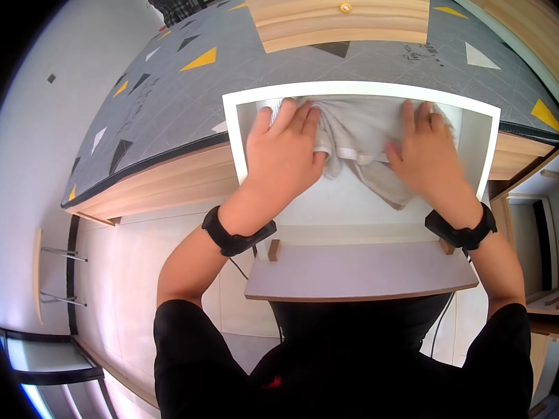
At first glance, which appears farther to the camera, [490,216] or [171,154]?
[171,154]

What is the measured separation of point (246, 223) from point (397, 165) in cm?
20.0

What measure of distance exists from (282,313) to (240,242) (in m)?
0.311

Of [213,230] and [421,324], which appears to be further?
[421,324]

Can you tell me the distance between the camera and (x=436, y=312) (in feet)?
1.163

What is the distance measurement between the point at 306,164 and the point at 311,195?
0.456 ft

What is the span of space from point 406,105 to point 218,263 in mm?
346

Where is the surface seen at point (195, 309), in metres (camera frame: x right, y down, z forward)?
(-0.123, 0.137, 0.264)

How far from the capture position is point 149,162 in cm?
40.6

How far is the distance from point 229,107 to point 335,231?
257 mm

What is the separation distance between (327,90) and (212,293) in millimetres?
716

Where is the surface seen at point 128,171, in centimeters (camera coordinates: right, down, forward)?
(-37.6, -9.8, 43.0)

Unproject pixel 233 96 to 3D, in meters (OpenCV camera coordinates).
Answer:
(-0.058, -0.134, 0.227)

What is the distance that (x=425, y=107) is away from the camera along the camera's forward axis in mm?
235

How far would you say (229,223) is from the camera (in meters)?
0.238

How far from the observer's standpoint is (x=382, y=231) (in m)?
0.341

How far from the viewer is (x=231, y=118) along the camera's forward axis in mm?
243

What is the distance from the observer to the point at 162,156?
1.294ft

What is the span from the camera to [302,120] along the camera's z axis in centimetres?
25.9

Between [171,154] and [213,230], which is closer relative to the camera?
[213,230]

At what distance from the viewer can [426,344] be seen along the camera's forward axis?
368 millimetres
